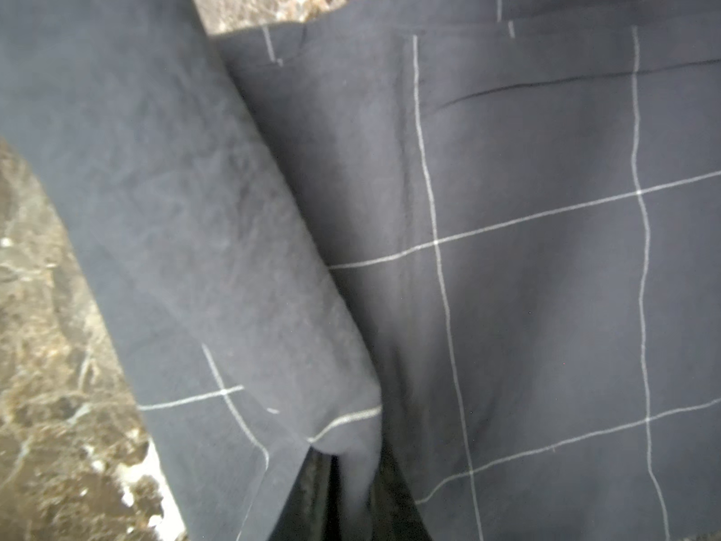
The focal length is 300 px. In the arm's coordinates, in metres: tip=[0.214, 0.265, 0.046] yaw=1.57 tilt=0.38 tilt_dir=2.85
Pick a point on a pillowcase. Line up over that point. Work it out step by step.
Pillowcase: at (526, 281)
Where the gripper would land: (347, 449)
Error right in the picture ≈ 0.072 m
Error up in the picture ≈ 0.047 m
Picture right, in the arm's axes = (cos(yaw), sin(yaw)) = (cos(1.57), sin(1.57)) = (0.001, 1.000)
Picture up, in the arm's axes = (-sin(yaw), cos(yaw)) = (-1.000, 0.001)
Move = error right * picture right + error up * picture up = 0.072 * (0.001, 1.000) + 0.047 * (-1.000, 0.001) = (-0.047, 0.072) m
Target = tip + move = (0.214, 0.265) + (-0.047, 0.072) = (0.167, 0.337) m
Length of the move = sqrt((-0.047)^2 + 0.072^2) = 0.086 m
Lined up to begin with (within 0.02 m)? 0.086 >= 0.02, so no
